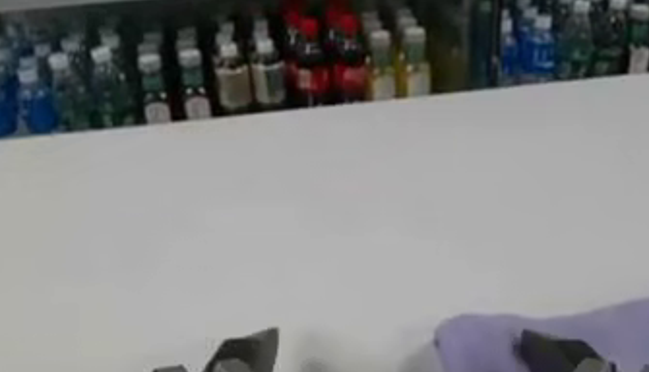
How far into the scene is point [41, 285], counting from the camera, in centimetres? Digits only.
29.2
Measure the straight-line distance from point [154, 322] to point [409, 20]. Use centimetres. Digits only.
111.1
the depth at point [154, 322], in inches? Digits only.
10.5
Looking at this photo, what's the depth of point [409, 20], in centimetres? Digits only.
128.0
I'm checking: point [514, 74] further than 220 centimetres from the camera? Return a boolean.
false
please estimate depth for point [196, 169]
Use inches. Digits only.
14.6
